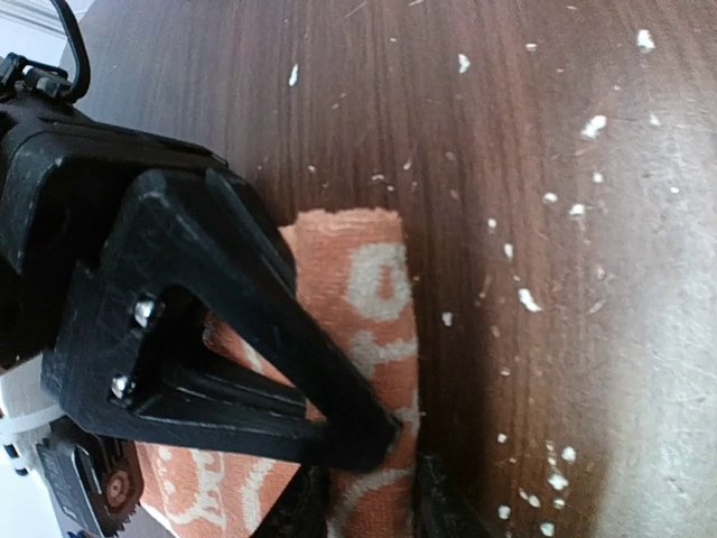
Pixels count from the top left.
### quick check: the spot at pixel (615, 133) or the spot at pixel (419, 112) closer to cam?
The spot at pixel (615, 133), I think.

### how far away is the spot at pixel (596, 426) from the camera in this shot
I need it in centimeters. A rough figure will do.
Approximately 7 cm.

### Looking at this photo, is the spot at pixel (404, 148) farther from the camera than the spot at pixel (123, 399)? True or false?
True.

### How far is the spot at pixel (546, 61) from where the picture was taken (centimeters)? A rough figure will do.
Roughly 8 cm from the viewpoint.

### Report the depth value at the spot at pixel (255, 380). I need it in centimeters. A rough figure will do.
Close to 10 cm.

